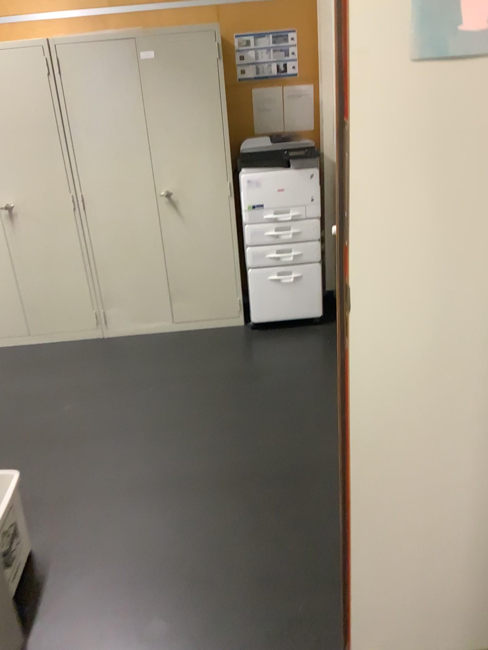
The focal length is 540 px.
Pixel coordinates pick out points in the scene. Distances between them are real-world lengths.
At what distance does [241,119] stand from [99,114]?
1030 mm

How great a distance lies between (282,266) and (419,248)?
8.38ft

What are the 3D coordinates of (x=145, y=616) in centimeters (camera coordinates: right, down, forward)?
(-30, 90, 162)

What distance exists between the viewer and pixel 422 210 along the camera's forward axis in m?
1.01

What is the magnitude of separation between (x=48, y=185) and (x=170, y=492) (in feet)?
7.32

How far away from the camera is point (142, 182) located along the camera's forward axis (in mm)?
3465

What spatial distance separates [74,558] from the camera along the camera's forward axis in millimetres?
1864

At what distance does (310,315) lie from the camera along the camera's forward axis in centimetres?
379

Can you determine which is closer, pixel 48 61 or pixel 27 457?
pixel 27 457

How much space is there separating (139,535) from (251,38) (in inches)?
126

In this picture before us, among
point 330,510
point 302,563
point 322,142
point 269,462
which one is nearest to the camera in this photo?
point 302,563

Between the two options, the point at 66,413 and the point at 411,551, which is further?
the point at 66,413

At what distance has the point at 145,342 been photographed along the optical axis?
3660 mm

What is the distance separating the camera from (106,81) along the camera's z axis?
10.6 ft

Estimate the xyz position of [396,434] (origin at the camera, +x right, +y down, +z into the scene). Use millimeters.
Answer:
(338, 256, 1184)

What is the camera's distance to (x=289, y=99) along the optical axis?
3.76 m

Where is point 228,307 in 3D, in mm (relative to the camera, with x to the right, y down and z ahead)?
(-100, -75, 3805)

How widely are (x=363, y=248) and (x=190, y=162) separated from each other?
262 cm

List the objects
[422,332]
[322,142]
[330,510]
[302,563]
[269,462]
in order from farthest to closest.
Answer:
1. [322,142]
2. [269,462]
3. [330,510]
4. [302,563]
5. [422,332]

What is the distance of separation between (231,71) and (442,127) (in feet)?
10.1

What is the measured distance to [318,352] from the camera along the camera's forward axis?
3.28 meters

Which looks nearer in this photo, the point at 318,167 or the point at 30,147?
the point at 30,147

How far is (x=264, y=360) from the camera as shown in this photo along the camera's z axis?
10.6 feet
